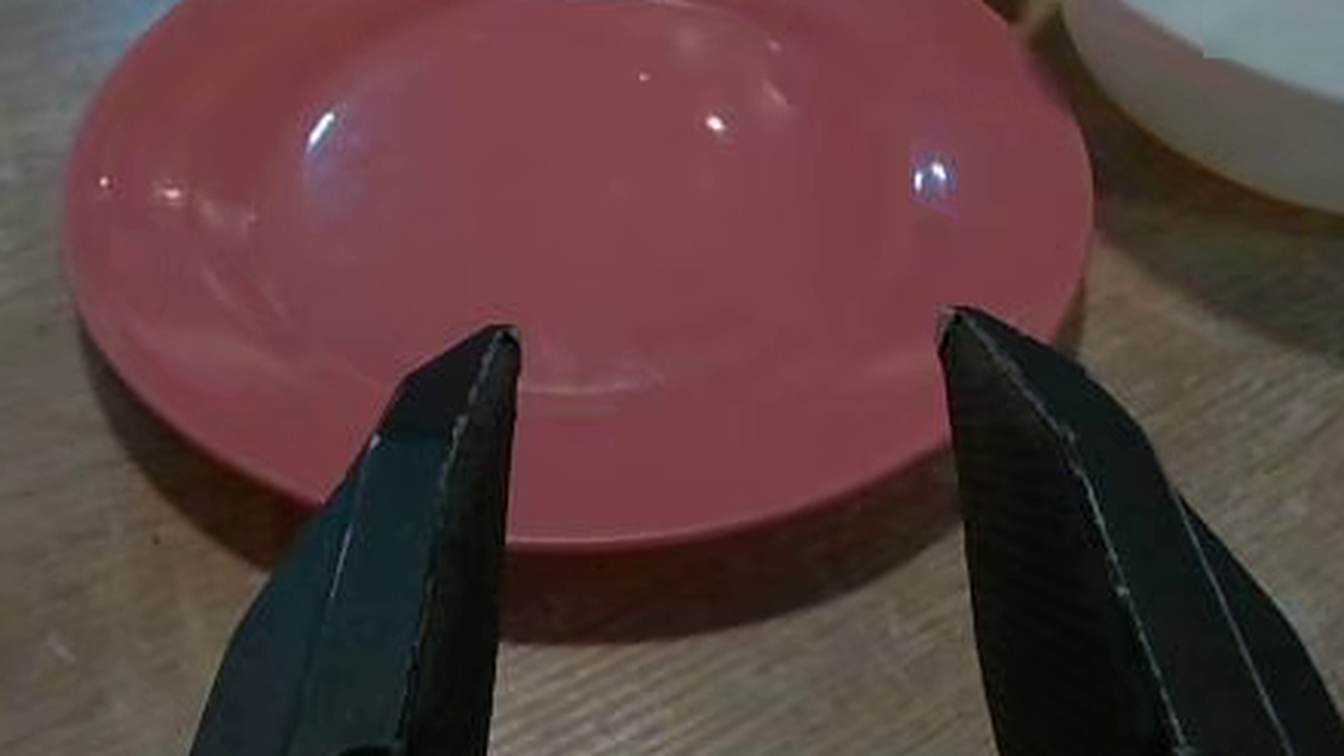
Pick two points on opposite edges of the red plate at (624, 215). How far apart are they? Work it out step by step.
Real span ≈ 20.1 cm
Endpoints: (65, 215), (1088, 215)
Span in pixels = 1088 − 65 = 1023 px
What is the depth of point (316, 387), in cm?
21.8
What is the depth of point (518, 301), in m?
0.243
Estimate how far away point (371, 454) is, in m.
0.084
